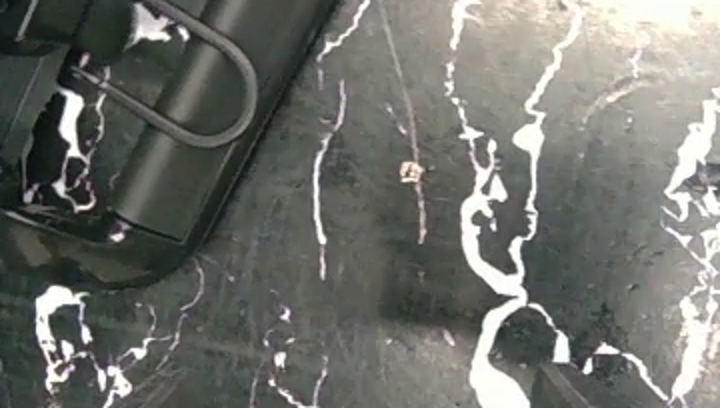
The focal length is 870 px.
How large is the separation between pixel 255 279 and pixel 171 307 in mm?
28

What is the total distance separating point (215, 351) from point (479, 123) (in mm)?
101

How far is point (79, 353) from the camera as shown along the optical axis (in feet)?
0.867

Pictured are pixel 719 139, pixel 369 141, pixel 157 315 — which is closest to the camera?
pixel 719 139

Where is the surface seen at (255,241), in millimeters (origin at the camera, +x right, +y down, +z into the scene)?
(-29, 11, 246)

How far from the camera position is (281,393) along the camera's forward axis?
0.818ft

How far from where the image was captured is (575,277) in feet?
0.737

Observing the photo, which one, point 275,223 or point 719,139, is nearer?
point 719,139

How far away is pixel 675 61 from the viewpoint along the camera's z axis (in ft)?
0.699

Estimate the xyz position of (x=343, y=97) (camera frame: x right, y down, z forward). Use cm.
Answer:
(-0.4, -2.8, 23.5)

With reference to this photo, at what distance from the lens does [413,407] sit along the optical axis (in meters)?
0.240

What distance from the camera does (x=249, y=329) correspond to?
24.9cm

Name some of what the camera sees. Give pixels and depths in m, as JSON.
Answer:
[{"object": "handle", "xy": [199, 51], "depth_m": 0.218}]

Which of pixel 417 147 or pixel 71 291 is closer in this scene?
pixel 417 147

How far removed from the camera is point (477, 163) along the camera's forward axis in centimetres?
22.8

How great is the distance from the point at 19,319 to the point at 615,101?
187 millimetres

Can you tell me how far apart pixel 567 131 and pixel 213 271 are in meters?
0.106

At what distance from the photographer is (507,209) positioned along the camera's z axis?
0.227 m
